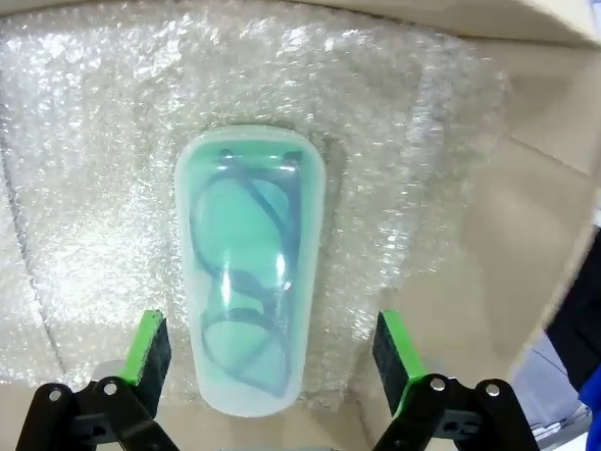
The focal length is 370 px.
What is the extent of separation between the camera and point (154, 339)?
119 mm

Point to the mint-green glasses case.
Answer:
(248, 271)

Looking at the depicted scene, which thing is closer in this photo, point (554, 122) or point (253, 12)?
point (554, 122)

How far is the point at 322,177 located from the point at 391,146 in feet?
0.133

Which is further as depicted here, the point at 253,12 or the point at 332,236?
the point at 332,236

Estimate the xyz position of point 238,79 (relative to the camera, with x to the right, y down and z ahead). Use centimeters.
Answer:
(-2.6, -6.2, 14.7)

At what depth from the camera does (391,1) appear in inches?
4.28

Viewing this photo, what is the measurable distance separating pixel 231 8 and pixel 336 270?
0.455ft

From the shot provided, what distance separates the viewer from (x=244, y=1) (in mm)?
129

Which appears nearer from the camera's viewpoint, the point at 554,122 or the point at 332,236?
the point at 554,122

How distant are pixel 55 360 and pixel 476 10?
0.985 feet

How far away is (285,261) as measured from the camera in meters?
0.159

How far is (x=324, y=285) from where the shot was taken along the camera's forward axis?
20.0cm

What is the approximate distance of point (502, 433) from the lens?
75 mm

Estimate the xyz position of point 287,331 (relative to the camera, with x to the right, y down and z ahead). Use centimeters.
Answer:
(-0.6, 5.1, 17.5)

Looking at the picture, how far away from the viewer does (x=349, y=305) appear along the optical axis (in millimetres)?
210

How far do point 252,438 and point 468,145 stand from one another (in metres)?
0.216

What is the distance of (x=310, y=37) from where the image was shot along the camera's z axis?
14.1 cm
